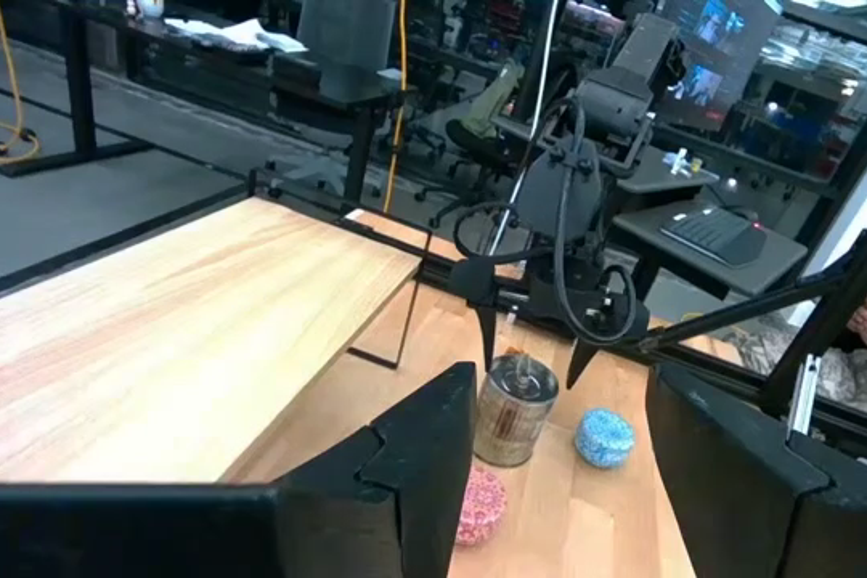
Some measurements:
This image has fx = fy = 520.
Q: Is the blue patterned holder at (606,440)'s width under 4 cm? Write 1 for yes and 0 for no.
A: 0
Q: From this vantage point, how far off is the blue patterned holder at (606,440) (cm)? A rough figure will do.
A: about 56 cm
